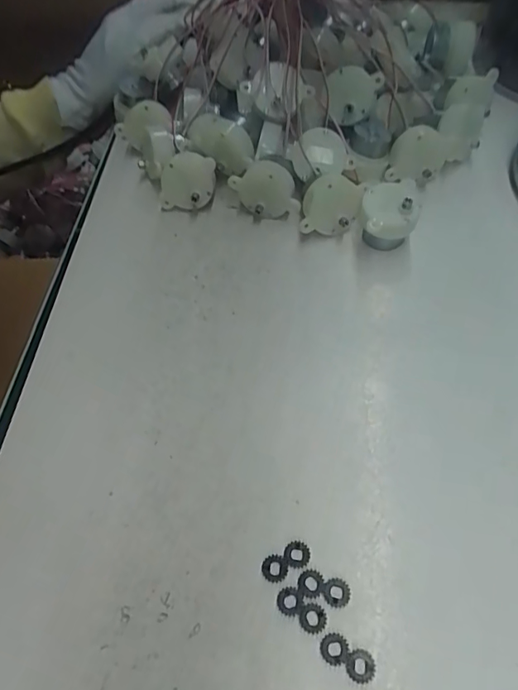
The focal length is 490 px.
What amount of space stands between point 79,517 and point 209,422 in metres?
0.070

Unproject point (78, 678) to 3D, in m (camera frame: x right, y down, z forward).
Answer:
(-0.068, 0.125, 0.182)

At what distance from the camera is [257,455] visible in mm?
223

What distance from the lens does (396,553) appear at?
7.81 inches

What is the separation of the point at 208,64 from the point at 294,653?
0.326m

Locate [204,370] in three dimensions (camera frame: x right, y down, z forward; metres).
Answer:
(-0.028, 0.013, 0.248)

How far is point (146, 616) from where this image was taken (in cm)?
19.1

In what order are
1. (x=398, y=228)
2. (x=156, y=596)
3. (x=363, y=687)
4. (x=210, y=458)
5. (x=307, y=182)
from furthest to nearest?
1. (x=307, y=182)
2. (x=398, y=228)
3. (x=210, y=458)
4. (x=156, y=596)
5. (x=363, y=687)

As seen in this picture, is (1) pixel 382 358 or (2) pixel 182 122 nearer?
(1) pixel 382 358

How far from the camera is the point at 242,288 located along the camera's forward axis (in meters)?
0.274

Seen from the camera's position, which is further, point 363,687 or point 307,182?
point 307,182

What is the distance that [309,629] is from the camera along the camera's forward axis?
18.5 cm

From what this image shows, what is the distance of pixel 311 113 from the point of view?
305mm

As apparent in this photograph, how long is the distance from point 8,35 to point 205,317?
1.782 feet

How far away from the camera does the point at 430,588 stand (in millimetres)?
191

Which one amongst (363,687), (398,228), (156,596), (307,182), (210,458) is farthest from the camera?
(307,182)

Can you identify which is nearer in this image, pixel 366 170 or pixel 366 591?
pixel 366 591

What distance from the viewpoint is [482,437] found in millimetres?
222

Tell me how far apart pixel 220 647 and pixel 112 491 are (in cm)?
7.8

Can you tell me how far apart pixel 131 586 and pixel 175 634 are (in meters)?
0.025

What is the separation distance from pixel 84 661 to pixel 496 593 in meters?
0.160

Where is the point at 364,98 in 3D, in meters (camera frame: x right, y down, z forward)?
(0.061, -0.143, 0.281)

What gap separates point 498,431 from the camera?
22.2 cm
